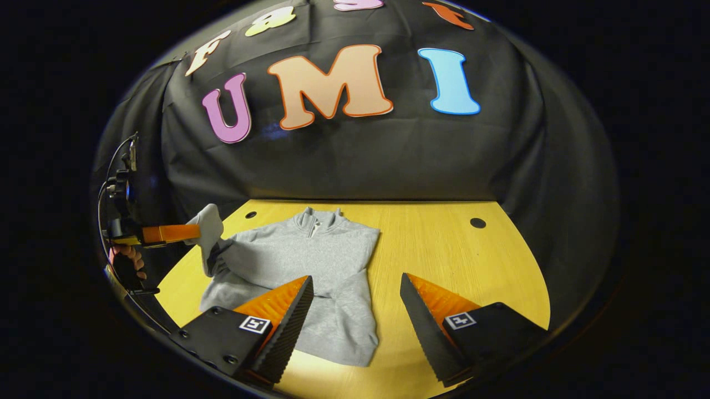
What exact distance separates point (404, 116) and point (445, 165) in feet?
0.739

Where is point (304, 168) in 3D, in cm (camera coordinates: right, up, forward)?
(-18.6, 14.6, 61.3)

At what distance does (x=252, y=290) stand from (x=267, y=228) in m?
0.274

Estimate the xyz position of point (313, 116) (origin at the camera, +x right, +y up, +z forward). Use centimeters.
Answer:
(-13.6, 32.3, 50.3)

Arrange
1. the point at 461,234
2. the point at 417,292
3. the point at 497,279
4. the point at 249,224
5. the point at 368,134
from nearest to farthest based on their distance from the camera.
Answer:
the point at 417,292
the point at 497,279
the point at 461,234
the point at 368,134
the point at 249,224

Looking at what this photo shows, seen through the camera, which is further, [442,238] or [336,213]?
[336,213]

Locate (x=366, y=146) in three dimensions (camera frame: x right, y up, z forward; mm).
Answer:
(36, 211, 540)

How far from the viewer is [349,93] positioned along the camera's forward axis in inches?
17.86

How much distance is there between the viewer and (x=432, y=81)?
1.292ft

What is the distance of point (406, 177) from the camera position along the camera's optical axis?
1.859ft

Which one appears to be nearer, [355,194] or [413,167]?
[413,167]

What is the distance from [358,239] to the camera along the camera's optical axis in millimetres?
457

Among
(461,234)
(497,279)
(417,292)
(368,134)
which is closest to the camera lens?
(417,292)

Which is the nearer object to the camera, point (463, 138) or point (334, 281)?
point (334, 281)

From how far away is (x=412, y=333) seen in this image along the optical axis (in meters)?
0.220

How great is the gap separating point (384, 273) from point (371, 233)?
139 mm

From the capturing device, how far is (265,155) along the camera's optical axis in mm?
598

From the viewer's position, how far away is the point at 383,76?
0.413m

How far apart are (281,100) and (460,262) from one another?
29.79 inches

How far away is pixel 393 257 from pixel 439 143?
41.5 centimetres

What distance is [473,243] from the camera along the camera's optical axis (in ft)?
1.293

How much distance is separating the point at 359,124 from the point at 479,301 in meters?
0.619

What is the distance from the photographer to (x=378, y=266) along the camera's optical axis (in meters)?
0.380
